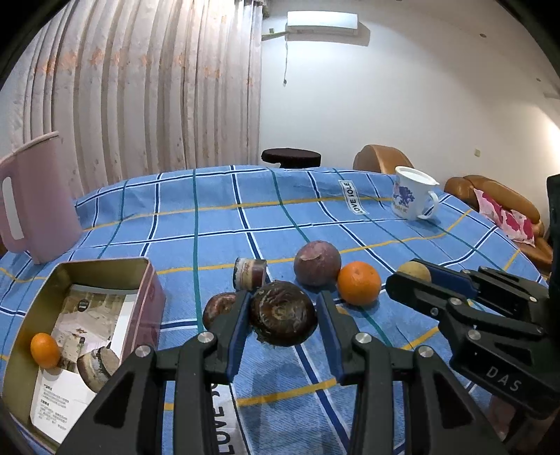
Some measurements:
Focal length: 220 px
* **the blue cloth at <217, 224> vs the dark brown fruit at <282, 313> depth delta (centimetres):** 22.5
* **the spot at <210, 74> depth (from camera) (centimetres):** 125.9
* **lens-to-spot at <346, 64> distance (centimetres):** 174.3
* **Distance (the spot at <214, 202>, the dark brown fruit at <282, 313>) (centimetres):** 31.2
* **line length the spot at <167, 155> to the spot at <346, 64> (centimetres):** 213.9
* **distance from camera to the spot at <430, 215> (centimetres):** 37.2
